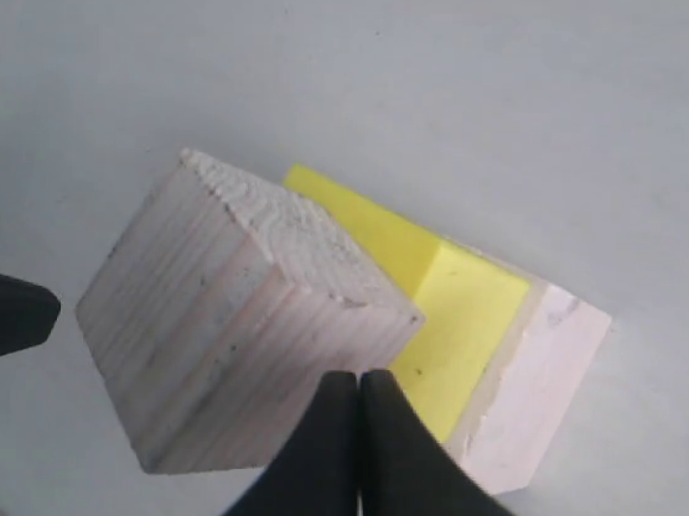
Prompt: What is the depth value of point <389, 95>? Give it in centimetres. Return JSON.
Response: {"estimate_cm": 34.7}

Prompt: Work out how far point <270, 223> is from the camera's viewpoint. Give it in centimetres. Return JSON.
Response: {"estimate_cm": 12.9}

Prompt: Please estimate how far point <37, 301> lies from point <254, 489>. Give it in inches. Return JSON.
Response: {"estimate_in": 7.7}

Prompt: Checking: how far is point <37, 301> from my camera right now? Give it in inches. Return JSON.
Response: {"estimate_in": 9.5}

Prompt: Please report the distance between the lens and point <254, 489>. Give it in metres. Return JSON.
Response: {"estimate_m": 0.078}

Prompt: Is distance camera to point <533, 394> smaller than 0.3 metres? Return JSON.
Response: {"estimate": true}

